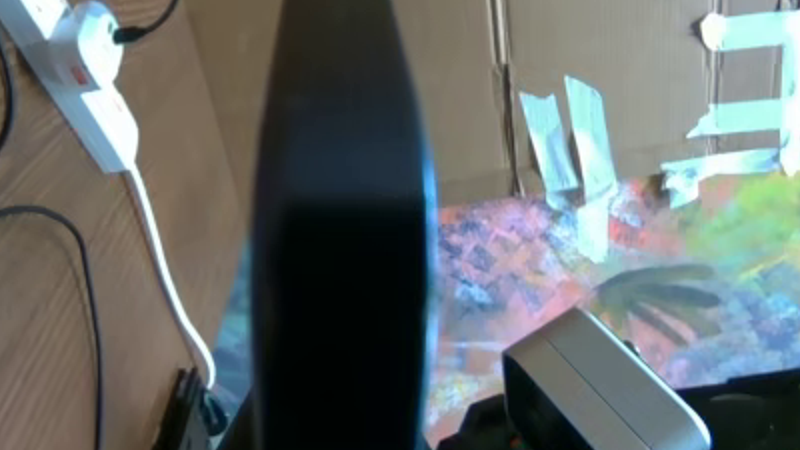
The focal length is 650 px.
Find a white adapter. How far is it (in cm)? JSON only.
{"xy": [61, 37], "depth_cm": 46.2}
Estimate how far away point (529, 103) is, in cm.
97.5
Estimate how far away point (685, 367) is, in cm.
116.9
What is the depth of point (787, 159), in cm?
100.6
